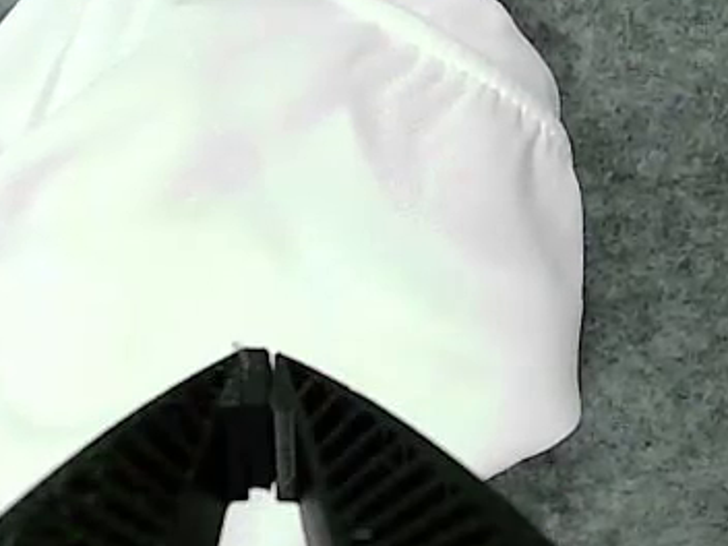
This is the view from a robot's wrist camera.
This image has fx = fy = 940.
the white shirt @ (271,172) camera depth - 8 inches
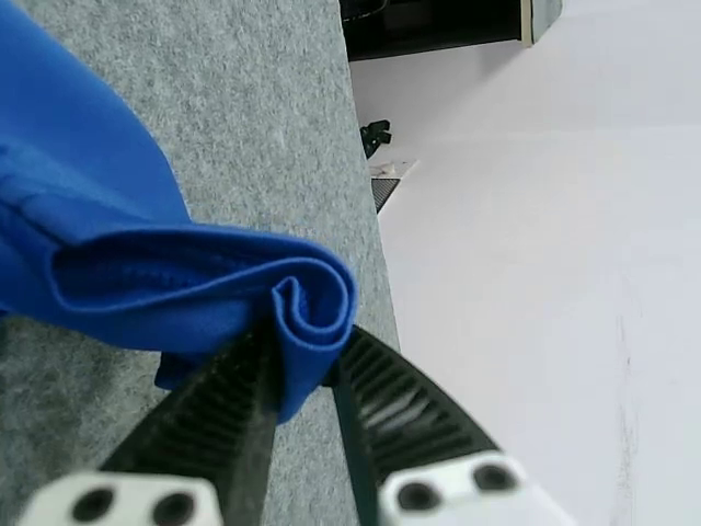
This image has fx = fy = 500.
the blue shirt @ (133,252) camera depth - 5 inches
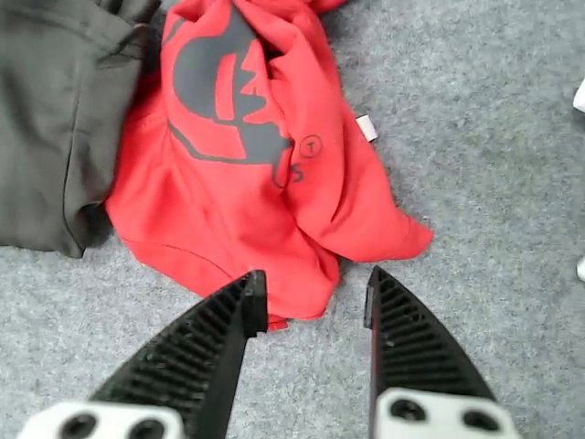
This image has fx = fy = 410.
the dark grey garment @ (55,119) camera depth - 9 inches
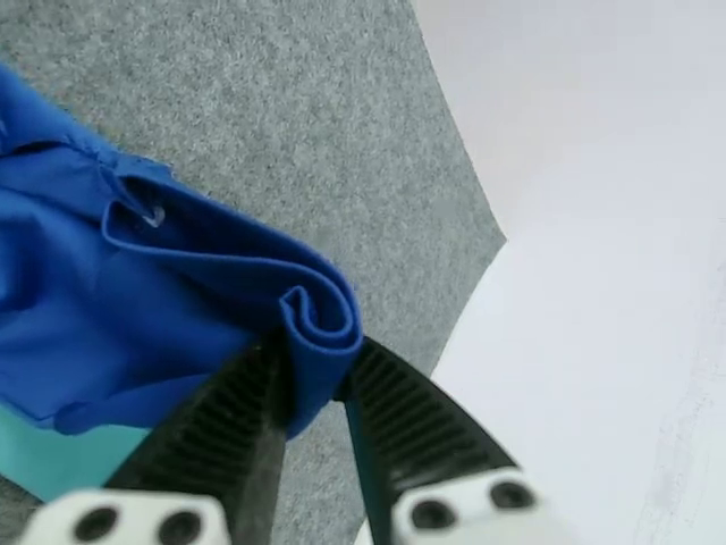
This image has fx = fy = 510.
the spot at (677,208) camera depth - 20 inches
